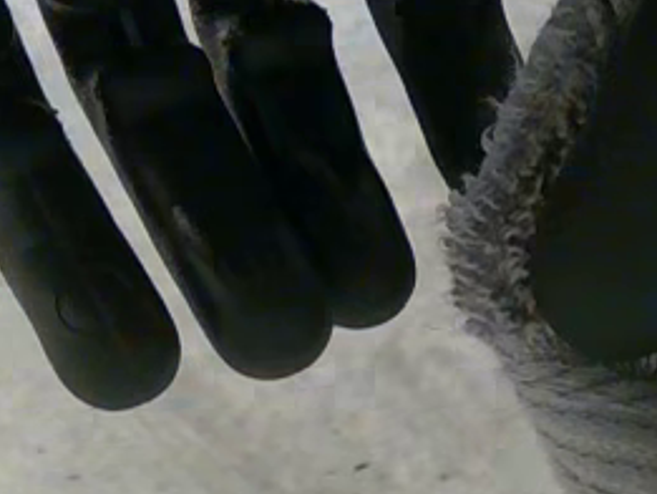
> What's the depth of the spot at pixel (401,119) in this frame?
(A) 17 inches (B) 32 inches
B
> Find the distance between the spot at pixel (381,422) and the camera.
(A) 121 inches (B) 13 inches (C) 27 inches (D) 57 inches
C
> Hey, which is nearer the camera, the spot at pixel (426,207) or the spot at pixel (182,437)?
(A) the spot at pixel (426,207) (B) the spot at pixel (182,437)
B
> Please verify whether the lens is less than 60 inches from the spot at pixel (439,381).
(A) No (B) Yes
B
